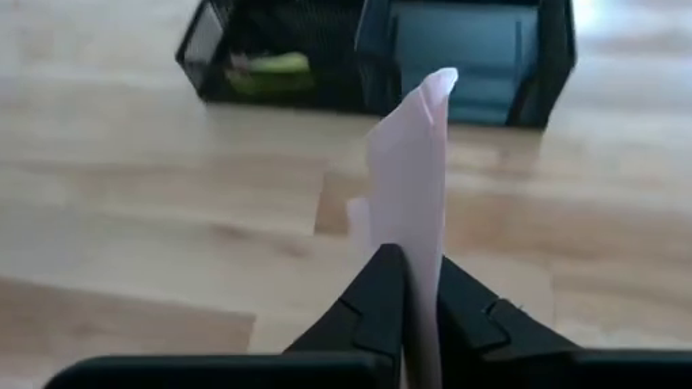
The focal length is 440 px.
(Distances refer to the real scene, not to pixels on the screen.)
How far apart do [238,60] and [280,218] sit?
11.6 centimetres

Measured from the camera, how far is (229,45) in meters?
0.282

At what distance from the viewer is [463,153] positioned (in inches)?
9.47

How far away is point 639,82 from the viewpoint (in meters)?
0.249

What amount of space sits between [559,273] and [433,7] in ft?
0.608

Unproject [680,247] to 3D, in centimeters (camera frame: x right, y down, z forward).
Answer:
(16.1, 2.6, 20.3)

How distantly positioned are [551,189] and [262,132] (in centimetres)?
16.5

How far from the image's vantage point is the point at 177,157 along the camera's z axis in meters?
0.262

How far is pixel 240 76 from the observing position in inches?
10.21

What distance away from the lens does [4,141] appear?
11.20 inches

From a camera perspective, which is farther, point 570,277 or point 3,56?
point 3,56

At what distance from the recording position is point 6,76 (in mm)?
312

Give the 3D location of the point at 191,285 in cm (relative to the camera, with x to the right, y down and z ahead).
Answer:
(-7.7, 4.6, 22.5)

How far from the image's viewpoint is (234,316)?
8.47 inches

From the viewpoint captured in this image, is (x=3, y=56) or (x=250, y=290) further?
(x=3, y=56)

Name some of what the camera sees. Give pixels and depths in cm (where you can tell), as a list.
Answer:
- white packet [415, 201]
- organizer [468, 44]: 26.9 cm

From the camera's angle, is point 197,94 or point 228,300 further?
point 197,94

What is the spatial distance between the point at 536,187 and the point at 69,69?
0.311 metres
